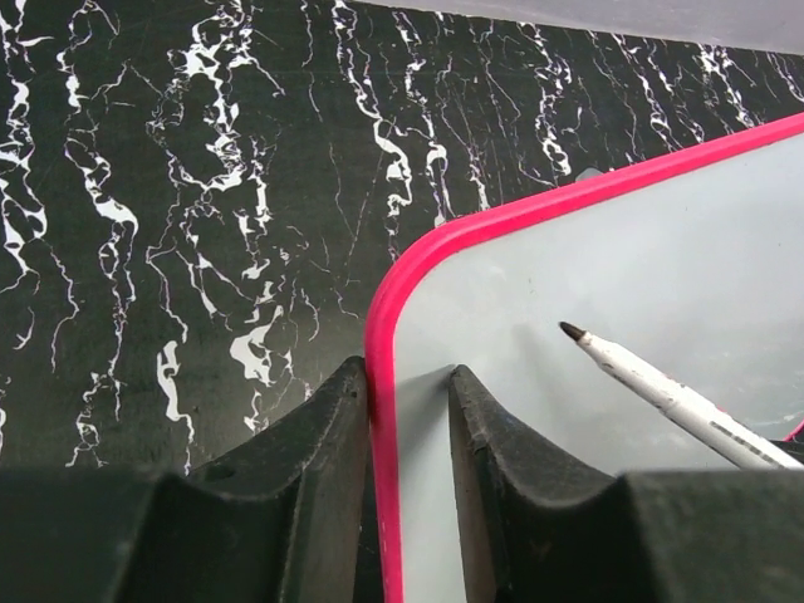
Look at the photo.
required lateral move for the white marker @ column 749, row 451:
Right.
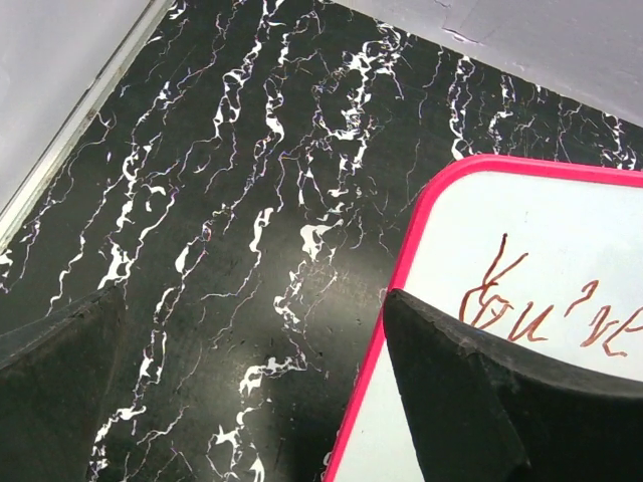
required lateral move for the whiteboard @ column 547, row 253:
Right.
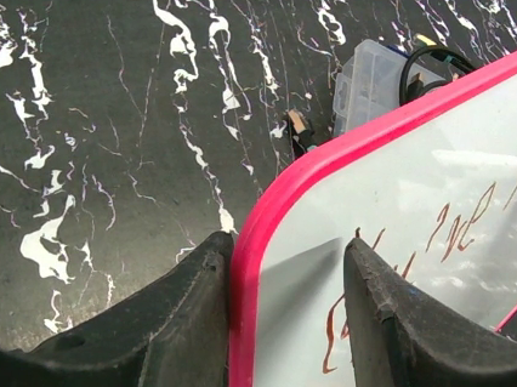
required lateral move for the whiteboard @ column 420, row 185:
Right.
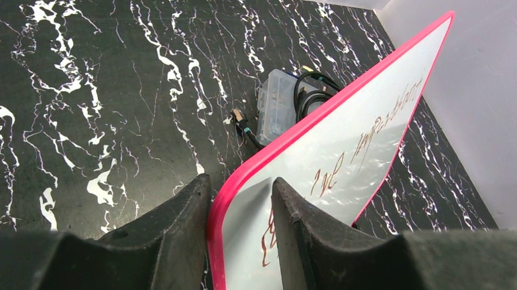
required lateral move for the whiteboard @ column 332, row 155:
Right.
